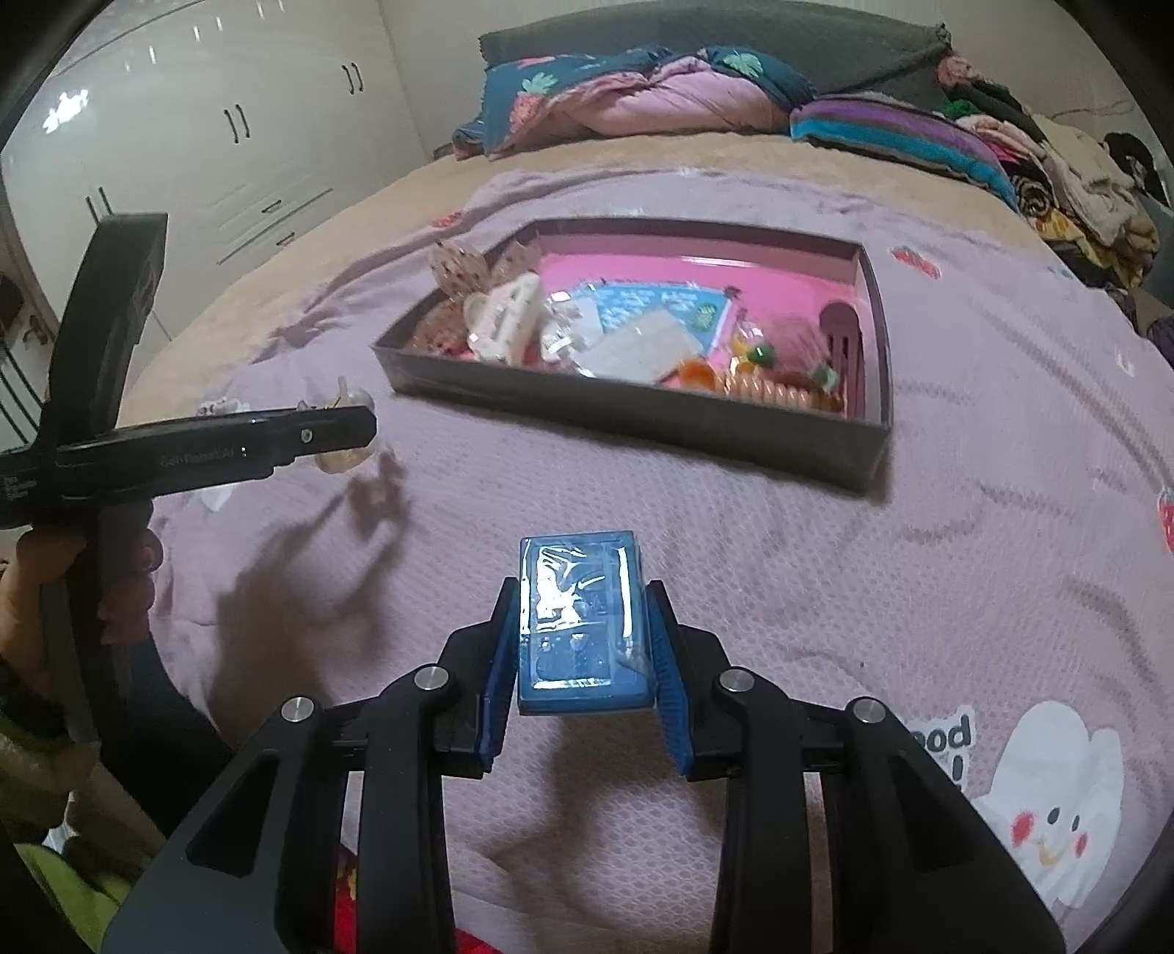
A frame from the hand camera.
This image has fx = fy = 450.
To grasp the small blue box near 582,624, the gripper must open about 1.1 inches.
